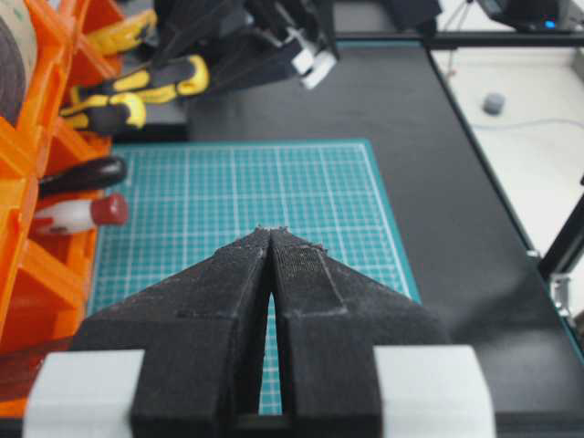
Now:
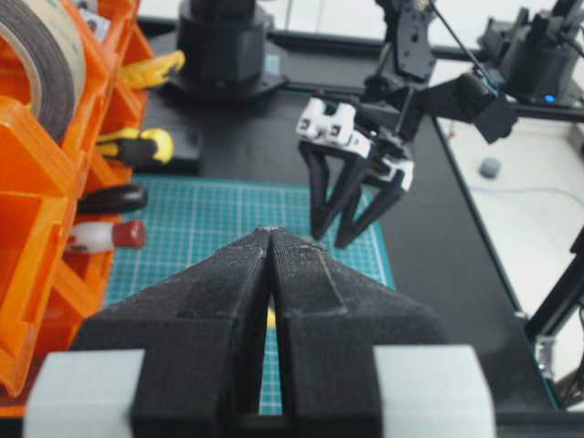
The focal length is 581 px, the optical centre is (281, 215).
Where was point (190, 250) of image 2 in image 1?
[185, 219]
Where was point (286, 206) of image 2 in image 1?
[282, 164]
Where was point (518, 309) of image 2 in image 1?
[530, 248]
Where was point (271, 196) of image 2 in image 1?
[266, 155]
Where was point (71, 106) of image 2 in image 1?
[22, 78]
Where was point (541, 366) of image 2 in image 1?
[558, 304]
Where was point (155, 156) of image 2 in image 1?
[128, 121]
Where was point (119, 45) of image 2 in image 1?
[76, 7]
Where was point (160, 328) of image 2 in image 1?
on the gripper
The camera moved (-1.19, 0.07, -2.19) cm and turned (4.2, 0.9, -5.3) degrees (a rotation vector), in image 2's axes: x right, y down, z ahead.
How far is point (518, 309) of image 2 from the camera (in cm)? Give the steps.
Match in image 1: (530, 248)
Lens distortion: small
Without the rotation = (530, 248) rotated by (-4.2, -0.9, 5.3) degrees = (515, 313)
Disparity in y = 313 - 309 = 4 px, too small to triangulate
Depth by eye ≈ 57.6 cm
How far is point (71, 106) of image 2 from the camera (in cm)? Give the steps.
Match in image 1: (22, 78)
Lens distortion: small
Without the rotation = (22, 78) rotated by (-4.2, -0.9, 5.3) degrees = (27, 98)
Disparity in x = 27 - 71 = -44 px
Pixels from centre = 27 - 281 = -254 px
Depth = (focal length · move right - pixels from centre · move ahead) / disparity = (581 · (-1.19) - (-254) · (-2.19)) / (-44) = (-691.39 - 556.26) / (-44) = -1247.65 / (-44) = 28.4 cm
